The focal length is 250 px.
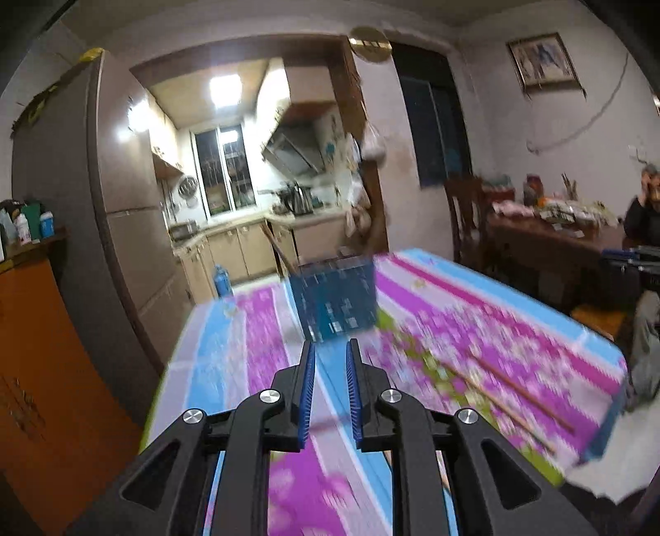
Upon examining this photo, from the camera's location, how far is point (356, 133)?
1529 millimetres

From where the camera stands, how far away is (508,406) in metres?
0.24

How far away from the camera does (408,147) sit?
1597 millimetres

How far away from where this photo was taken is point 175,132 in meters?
2.43

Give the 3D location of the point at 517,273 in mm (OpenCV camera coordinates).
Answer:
(1501, -59, 1620)

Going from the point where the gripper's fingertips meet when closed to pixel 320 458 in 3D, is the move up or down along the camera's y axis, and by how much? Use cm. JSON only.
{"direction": "down", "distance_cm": 17.0}

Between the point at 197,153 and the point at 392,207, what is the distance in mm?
2929

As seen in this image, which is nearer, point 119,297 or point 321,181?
point 119,297

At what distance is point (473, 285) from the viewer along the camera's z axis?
55.5cm

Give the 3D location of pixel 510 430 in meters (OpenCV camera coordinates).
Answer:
(0.216, 0.178, 0.206)

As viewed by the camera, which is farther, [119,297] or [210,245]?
[210,245]

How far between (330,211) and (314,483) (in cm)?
186.8

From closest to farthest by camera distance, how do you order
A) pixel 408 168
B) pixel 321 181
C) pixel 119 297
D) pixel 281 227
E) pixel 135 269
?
pixel 119 297 < pixel 135 269 < pixel 408 168 < pixel 281 227 < pixel 321 181

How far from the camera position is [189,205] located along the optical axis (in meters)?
3.00

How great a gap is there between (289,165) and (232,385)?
276.3 centimetres

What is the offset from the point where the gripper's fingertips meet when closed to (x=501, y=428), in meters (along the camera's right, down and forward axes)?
(0.207, 0.142, 0.083)

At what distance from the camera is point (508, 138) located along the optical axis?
1.60 meters

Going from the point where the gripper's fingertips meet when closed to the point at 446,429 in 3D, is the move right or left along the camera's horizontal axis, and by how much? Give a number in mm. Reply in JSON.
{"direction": "right", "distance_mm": 35}

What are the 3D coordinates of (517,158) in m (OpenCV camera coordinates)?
(1.679, -1.095, 1.607)

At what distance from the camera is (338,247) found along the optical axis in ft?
6.32

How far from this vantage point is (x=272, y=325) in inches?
21.80

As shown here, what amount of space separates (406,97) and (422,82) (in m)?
0.33

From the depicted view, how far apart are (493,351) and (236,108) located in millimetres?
3666

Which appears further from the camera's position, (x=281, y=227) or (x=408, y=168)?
(x=281, y=227)

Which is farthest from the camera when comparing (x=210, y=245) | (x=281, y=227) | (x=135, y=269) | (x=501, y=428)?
(x=210, y=245)

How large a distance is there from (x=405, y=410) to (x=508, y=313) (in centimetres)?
48.6

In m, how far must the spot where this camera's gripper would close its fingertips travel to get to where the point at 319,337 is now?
0.33
